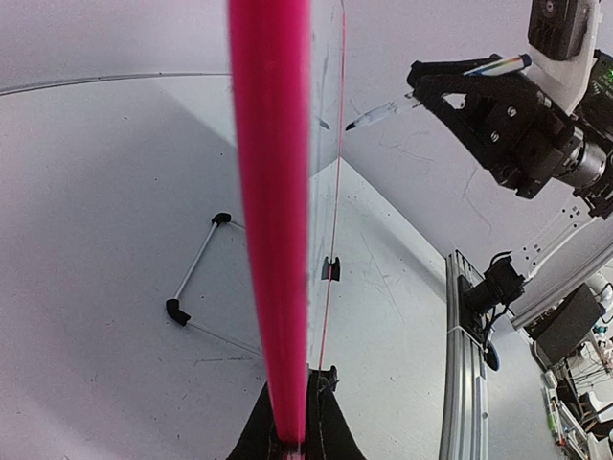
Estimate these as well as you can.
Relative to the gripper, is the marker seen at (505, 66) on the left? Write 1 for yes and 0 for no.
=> 0
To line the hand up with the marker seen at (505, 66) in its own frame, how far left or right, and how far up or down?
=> 12.9 cm right / 10.7 cm up.
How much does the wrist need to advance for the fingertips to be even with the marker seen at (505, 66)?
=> About 12.5 cm.
